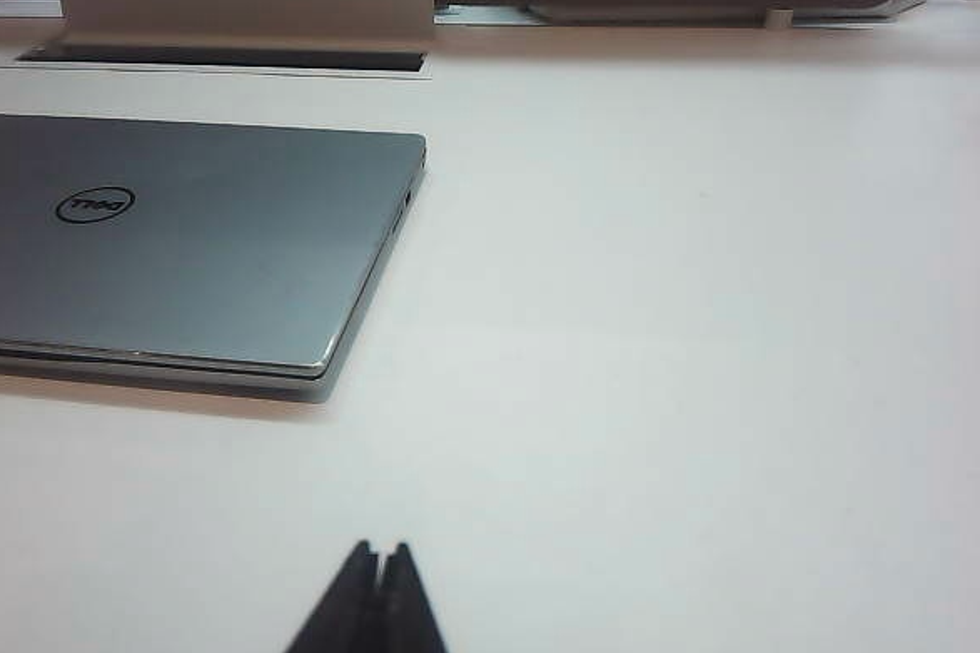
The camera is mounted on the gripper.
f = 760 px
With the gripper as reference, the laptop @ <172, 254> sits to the left.
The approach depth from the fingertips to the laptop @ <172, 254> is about 10.1 in.
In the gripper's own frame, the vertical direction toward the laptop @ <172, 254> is down.
